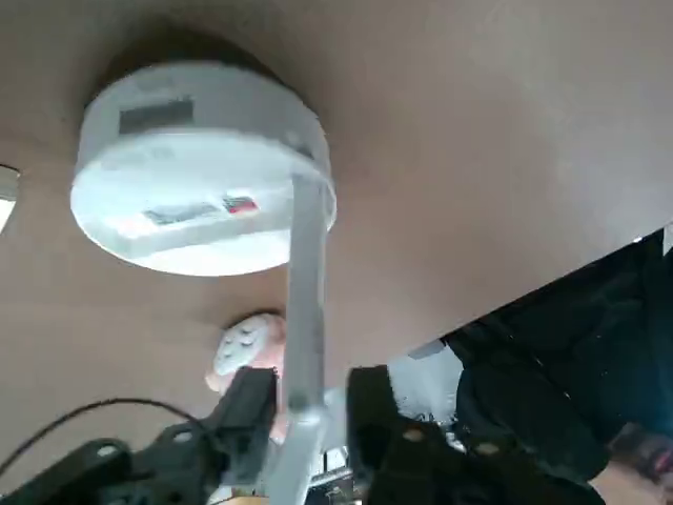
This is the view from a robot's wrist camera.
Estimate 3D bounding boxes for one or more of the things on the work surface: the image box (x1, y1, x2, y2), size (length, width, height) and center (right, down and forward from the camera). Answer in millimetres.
- white round container: [70, 62, 335, 276], [106, 95, 53], [-63, -35, 188] mm

